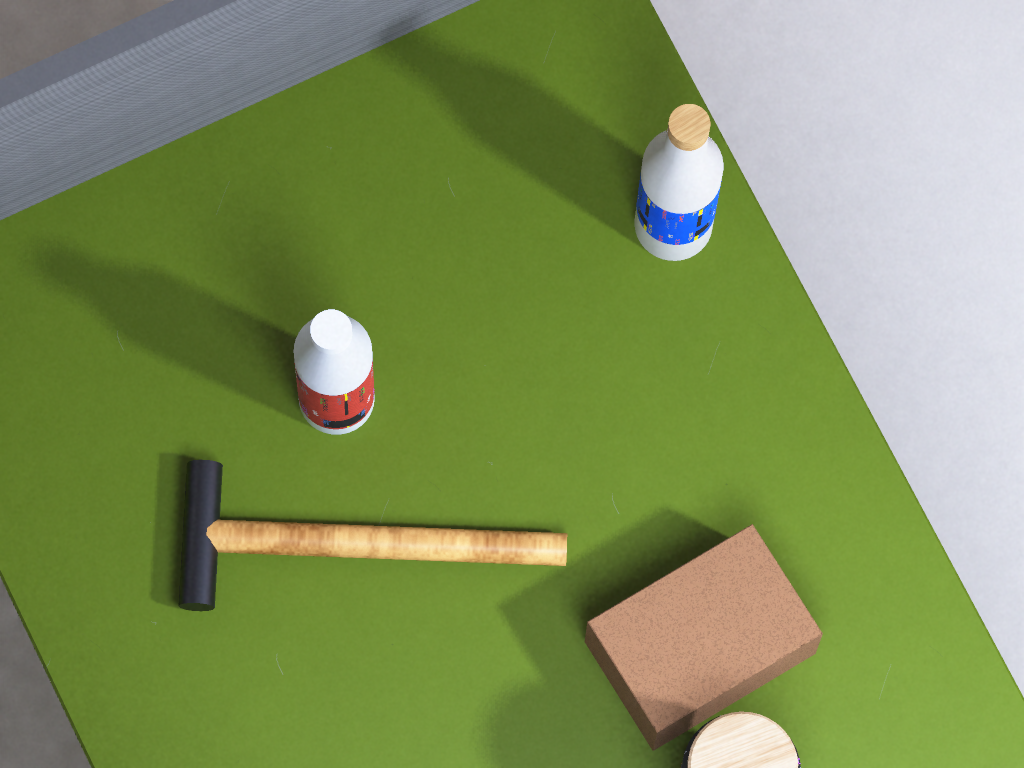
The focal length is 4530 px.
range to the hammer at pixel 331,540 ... 11.1 feet.
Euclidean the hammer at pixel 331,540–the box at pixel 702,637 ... 0.9 feet.
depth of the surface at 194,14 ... 10.7 feet.
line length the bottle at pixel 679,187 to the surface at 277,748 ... 1.7 feet.
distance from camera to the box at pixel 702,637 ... 10.9 feet.
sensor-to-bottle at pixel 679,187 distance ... 10.9 feet.
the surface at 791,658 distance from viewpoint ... 10.9 feet.
